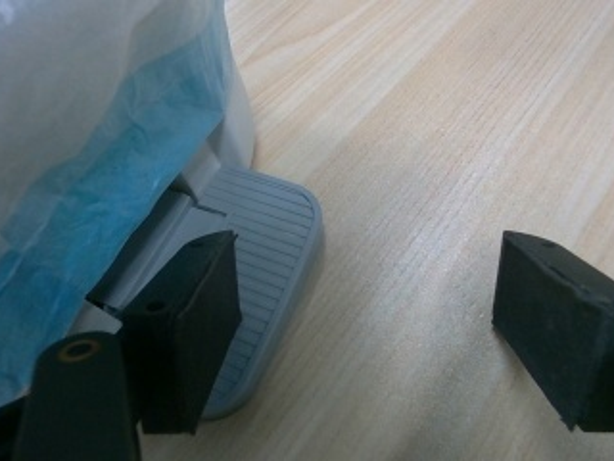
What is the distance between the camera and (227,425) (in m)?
0.11

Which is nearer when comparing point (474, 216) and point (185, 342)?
point (185, 342)

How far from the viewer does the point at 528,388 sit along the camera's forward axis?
0.10m

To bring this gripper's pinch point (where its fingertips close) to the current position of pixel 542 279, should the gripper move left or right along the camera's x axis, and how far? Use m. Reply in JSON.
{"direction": "right", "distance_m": 0.026}

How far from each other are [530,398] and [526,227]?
1.90 inches

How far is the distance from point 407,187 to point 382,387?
0.06m

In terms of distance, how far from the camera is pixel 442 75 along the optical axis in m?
0.16

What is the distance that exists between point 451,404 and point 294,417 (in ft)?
0.13

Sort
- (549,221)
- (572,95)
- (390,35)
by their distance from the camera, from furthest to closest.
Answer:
(390,35), (572,95), (549,221)

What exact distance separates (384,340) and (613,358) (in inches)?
2.23

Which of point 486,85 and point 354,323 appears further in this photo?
point 486,85

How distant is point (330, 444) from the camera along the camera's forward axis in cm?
10.0

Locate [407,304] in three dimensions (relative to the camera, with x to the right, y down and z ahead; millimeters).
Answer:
(28, 20, 114)

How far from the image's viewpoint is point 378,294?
0.12 metres

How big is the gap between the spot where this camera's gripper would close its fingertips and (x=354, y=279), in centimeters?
1.2

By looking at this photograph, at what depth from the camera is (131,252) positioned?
10.4 centimetres

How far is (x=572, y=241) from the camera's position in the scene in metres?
0.11

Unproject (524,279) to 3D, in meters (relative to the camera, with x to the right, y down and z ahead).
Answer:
(0.043, 0.010, 0.079)

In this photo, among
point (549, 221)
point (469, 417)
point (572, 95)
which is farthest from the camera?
point (572, 95)

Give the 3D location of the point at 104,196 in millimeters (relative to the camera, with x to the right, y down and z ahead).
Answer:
(-43, -7, 93)

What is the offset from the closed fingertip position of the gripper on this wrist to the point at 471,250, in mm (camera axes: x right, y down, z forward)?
(30, -2, 6)

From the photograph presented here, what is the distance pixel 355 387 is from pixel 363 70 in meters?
0.12

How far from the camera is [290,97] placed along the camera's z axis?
171mm

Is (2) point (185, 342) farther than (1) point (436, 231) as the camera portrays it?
No

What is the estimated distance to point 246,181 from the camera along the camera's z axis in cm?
13.3

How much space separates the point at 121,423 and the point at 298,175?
0.11 meters

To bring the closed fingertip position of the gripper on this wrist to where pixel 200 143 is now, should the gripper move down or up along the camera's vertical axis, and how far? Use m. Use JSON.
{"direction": "up", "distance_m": 0.031}
